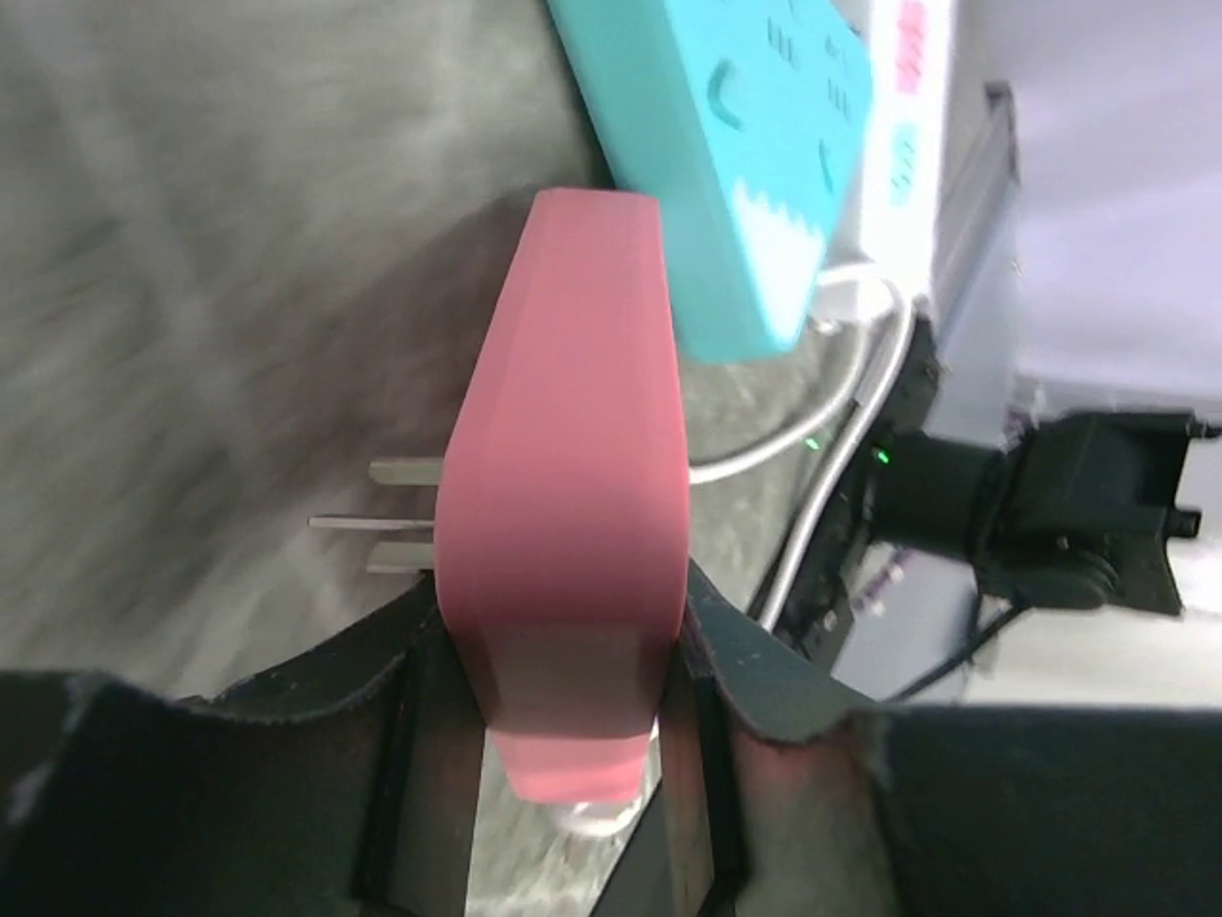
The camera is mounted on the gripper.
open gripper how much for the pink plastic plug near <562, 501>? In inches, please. About 1.3 inches
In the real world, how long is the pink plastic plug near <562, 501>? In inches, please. About 5.4 inches
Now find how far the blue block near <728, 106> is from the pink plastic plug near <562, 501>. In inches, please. About 5.0 inches
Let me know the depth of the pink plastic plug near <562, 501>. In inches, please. About 3.9 inches
